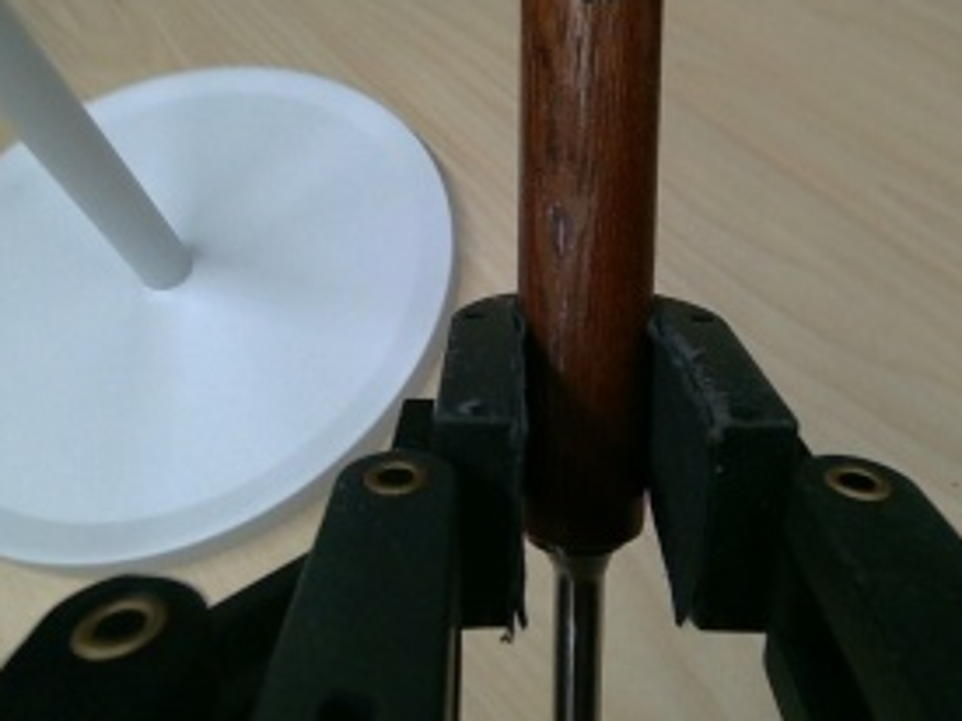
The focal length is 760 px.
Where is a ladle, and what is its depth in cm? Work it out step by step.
Position in the image: (582, 145)
Endpoints: (522, 299), (652, 301)
Size in pixels = √((652 − 522)² + (301 − 299)²) = 130 px
Physical size ≈ 1.5 cm
Depth = focal length × physical size ÷ size in pixels = 760 × 1.5 ÷ 130 = 8.8 cm
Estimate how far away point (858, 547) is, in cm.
6.0
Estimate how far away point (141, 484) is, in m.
0.23
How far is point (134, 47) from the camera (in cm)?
36.3
